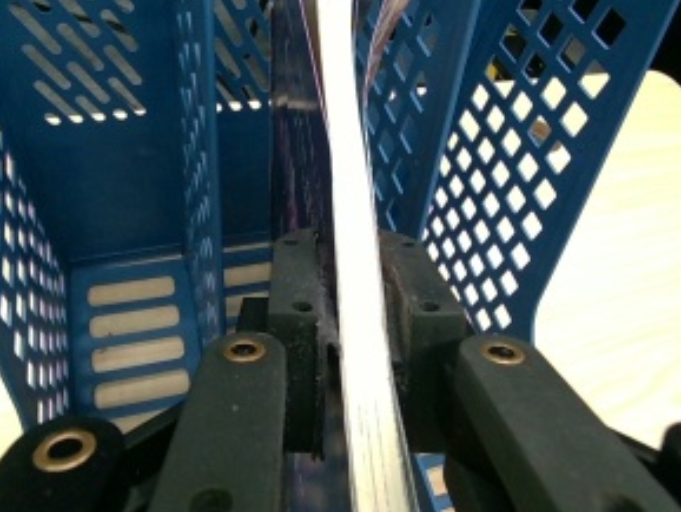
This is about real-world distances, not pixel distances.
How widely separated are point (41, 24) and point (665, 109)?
25.87 inches

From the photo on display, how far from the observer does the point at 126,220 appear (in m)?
0.33

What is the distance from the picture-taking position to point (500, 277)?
1.002ft

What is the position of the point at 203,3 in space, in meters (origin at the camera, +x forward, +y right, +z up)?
(0.137, -0.038, 0.070)

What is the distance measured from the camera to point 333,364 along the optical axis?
83mm

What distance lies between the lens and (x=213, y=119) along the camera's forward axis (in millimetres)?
162

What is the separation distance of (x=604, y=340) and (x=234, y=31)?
35.6 centimetres

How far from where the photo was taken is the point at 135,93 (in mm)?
248

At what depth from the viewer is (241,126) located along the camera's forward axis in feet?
0.94

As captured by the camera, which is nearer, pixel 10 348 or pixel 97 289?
pixel 10 348

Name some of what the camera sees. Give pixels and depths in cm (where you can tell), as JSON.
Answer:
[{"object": "rack", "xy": [144, 142], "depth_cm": 27.7}, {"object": "magazine", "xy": [356, 201]}]

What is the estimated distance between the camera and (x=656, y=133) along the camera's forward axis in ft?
1.93

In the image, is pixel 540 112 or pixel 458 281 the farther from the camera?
pixel 458 281

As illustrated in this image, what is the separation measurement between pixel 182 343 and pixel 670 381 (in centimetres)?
36.5

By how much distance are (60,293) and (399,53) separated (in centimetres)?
24.2

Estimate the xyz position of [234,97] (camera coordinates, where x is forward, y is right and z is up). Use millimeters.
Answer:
(272, -58, 85)

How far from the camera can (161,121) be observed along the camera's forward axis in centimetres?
26.8

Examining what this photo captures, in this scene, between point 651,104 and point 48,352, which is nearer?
point 48,352
